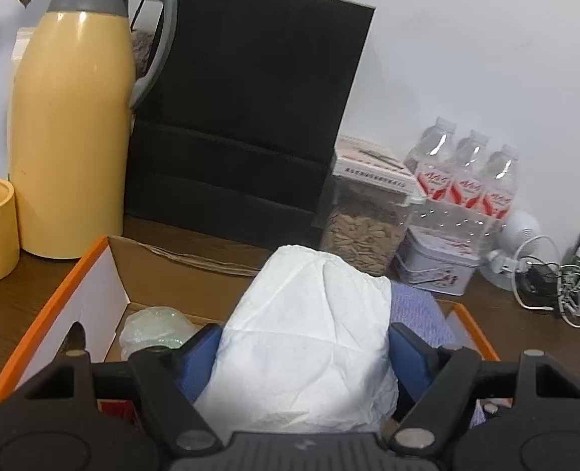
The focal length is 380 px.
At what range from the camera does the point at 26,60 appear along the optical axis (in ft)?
0.871

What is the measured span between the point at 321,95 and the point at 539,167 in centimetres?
42.5

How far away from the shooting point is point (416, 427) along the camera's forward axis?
2.46 inches

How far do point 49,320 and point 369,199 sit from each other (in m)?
0.367

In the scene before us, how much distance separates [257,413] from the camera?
0.111m

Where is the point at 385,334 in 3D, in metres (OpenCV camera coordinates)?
(0.036, 0.037, 0.135)

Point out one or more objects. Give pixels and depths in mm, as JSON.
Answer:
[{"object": "small tin", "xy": [439, 266], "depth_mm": 478}, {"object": "black paper bag", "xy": [254, 103], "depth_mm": 424}, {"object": "open cardboard box", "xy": [73, 299], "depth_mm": 221}, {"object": "yellow thermos jug", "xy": [68, 138], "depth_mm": 298}, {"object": "bulky white crumpled bag", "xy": [309, 345], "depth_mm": 126}]

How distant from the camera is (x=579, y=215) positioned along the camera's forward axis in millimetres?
580

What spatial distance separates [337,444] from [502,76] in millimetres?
614

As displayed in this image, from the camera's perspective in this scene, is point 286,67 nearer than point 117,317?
No

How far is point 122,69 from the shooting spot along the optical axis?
0.313 meters

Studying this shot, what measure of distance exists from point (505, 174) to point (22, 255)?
0.675m

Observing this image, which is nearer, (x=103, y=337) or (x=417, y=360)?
(x=417, y=360)

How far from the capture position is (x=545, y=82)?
48.4 centimetres

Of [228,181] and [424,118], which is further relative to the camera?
[424,118]

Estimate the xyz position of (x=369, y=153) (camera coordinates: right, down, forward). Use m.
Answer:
(0.101, -0.105, 0.467)

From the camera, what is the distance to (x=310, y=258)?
156 mm

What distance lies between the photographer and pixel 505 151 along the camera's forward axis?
0.517 m
